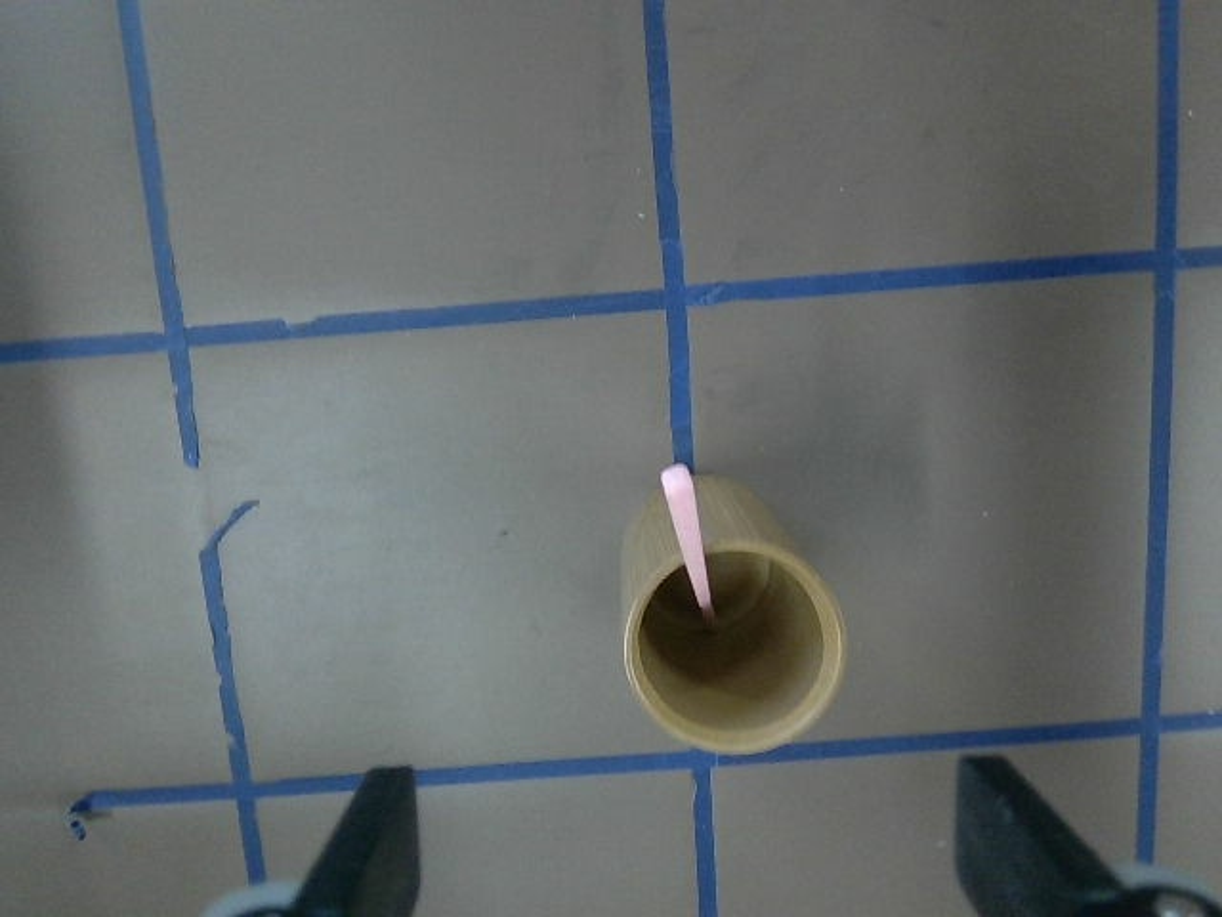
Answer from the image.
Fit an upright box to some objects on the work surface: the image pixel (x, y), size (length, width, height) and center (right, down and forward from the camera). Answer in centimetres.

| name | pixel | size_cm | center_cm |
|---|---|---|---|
| beige cup | [770, 663] | [8.3, 7.9, 12.7] | [4.6, 5.7, 38.6] |

